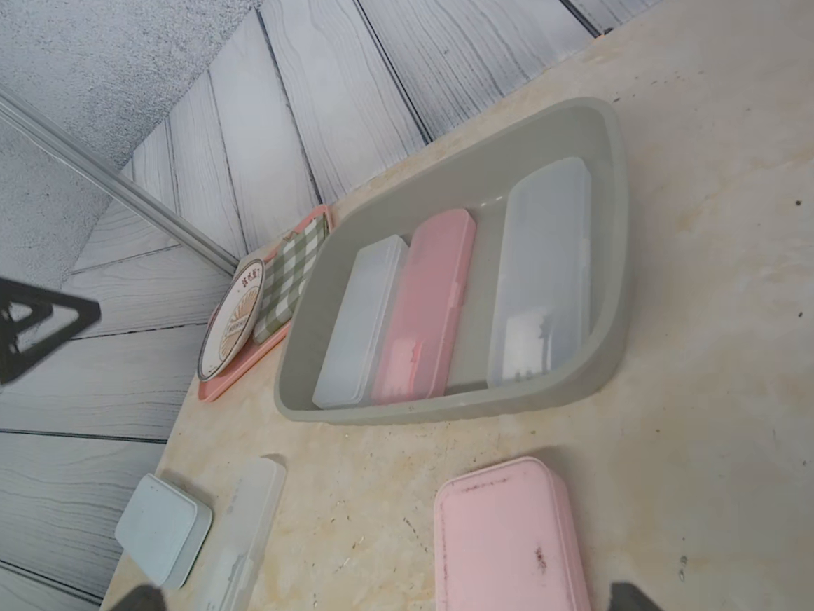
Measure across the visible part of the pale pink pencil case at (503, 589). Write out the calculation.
Real span ≈ 8.7 cm
Edges: (436, 591), (585, 588)
Span in pixels = √((585 − 436)² + (591 − 588)²) = 149 px
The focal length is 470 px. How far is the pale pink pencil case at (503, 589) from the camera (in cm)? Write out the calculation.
Distance = focal length × real span / span in pixels = 470 × 8.7 / 149 = 27.4 cm
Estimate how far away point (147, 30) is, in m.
0.640
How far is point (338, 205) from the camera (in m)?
0.713
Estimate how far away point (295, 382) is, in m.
0.492
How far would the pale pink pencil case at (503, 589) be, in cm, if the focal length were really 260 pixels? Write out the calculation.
Distance = focal length × real span / span in pixels = 260 × 8.7 / 149 = 15.2 cm
